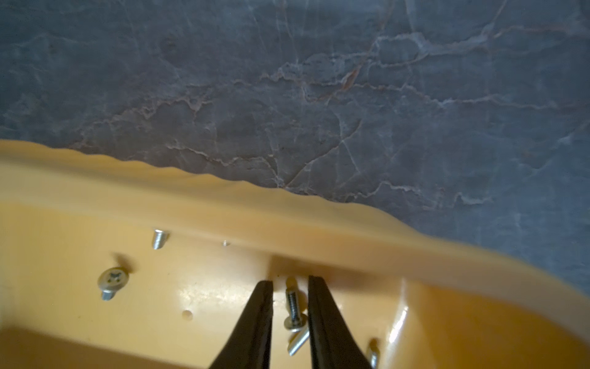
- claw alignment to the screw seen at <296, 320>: Right 2 mm, then down 14 mm.
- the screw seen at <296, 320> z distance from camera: 99 mm.
